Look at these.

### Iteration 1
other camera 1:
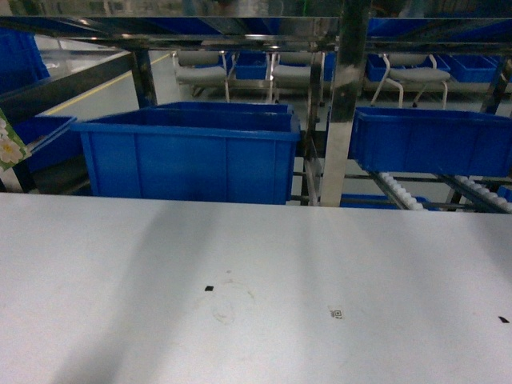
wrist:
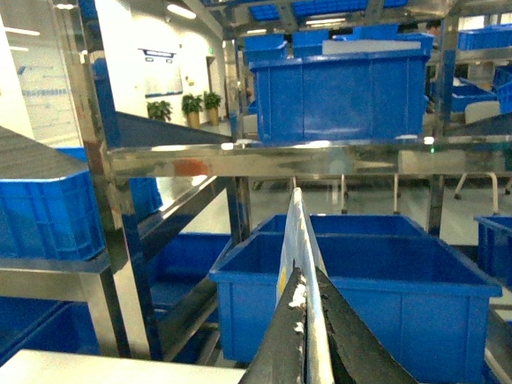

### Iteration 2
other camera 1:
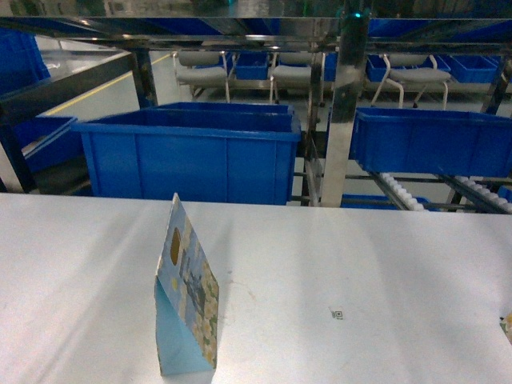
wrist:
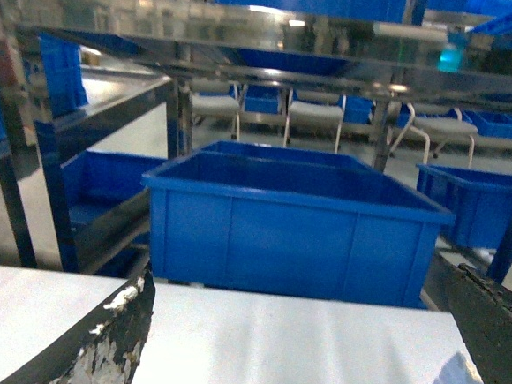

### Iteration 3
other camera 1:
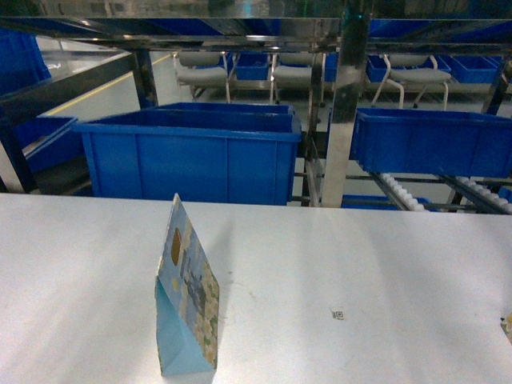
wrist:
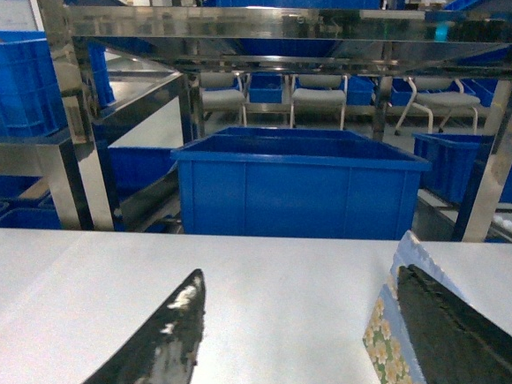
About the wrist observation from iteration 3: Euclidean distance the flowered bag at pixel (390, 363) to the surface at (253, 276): 23.2 cm.
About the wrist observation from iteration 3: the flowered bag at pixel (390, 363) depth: 34.2 cm.
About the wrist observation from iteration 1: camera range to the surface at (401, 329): 56.5 cm.
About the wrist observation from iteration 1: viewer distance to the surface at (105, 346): 64.4 cm.
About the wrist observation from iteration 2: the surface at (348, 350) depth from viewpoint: 41.5 cm.
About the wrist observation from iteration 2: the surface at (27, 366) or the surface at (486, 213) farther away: The surface at (486, 213).
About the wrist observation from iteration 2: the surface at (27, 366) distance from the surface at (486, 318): 10.0 cm.
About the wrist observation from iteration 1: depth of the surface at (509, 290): 93.9 cm.
